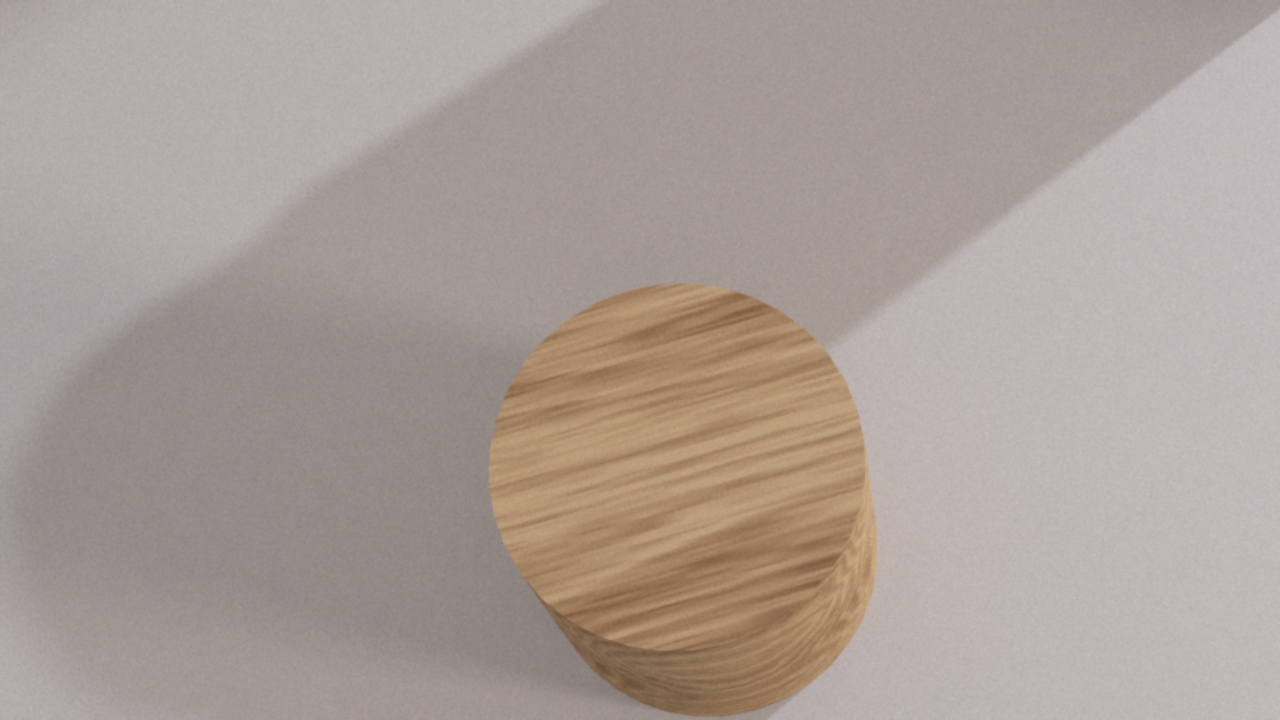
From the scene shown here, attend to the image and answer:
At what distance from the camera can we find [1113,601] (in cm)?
44.3

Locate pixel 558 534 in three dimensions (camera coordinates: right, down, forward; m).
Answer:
(-0.011, 0.023, 0.398)

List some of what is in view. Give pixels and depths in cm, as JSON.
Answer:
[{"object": "cylinder", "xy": [689, 497], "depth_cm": 39.7}]

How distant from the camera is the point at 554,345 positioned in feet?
1.329

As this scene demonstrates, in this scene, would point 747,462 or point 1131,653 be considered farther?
point 1131,653

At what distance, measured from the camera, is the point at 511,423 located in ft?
1.322

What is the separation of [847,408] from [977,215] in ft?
0.241

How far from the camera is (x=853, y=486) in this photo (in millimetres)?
395

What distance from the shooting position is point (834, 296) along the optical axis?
0.460 meters

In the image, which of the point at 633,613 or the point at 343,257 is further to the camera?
the point at 343,257

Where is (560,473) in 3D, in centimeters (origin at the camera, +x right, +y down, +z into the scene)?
(-1.1, 1.5, 40.0)

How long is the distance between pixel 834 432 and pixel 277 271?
0.114m

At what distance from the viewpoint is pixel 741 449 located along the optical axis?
0.398 m

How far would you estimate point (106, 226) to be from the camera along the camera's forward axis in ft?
1.563

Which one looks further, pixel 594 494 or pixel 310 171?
pixel 310 171

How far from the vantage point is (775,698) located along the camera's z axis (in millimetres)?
441

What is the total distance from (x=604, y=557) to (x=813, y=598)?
0.093 ft

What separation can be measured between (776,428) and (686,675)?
0.125 feet
